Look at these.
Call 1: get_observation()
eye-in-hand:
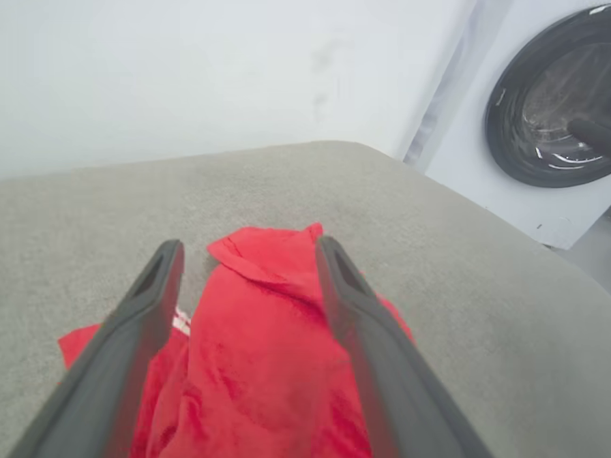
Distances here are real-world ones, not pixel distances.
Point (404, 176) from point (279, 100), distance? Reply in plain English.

~12.4 inches

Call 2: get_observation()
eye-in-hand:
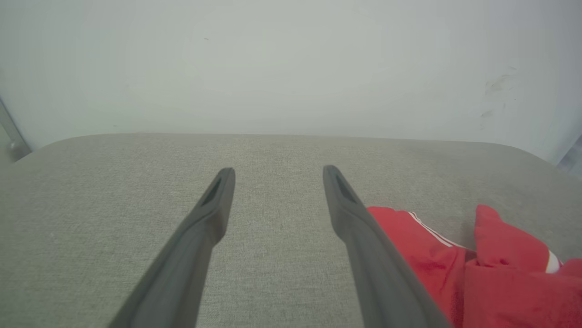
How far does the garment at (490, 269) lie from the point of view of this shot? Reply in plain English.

6.3 inches or so.

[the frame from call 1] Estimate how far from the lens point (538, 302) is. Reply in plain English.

It's about 14.6 inches away.

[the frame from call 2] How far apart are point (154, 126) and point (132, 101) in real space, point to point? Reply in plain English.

3.2 inches

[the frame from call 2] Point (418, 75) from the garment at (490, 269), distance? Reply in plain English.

Roughly 23.3 inches in a straight line.

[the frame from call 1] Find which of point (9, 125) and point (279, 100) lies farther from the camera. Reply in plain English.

Looks like point (279, 100).

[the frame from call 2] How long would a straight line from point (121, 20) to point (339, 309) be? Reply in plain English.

About 26.8 inches.

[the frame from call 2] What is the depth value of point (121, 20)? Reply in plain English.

19.1 inches, roughly.

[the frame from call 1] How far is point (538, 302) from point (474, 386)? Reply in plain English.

6.5 inches

